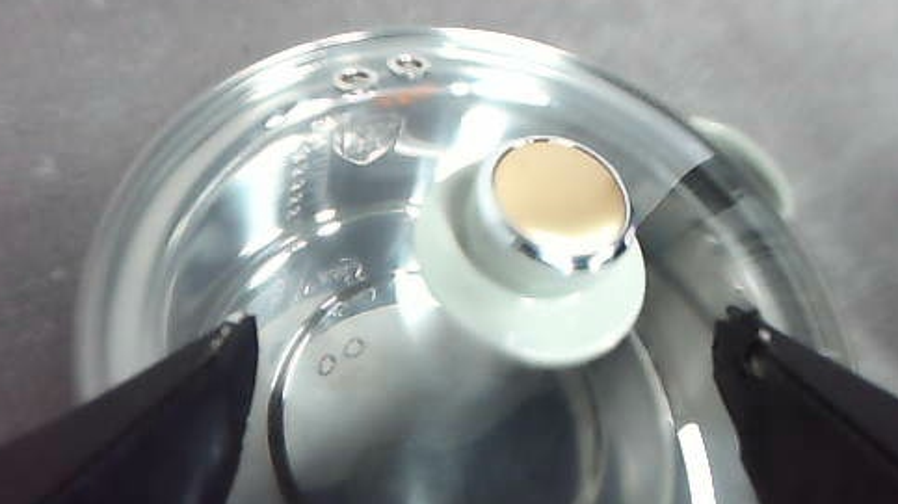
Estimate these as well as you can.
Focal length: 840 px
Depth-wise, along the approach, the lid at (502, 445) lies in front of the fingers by 0.181 meters.
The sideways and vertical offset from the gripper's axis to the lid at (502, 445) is 0.006 meters to the right and 0.165 meters down.
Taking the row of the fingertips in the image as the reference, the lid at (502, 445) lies below it.
